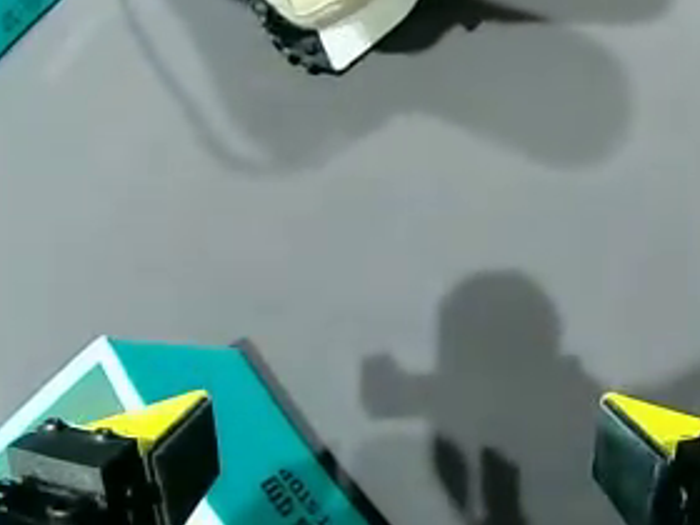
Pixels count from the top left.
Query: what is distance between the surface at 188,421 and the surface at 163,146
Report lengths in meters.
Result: Somewhere around 0.319 m.
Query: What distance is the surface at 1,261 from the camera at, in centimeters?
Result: I'd say 38.7 cm.
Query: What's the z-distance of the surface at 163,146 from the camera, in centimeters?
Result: Roughly 37.1 cm from the viewpoint.
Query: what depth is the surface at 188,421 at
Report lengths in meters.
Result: About 0.093 m.
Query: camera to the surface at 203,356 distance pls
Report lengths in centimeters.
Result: Looks like 28.5 cm.
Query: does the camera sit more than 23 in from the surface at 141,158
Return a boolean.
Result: false
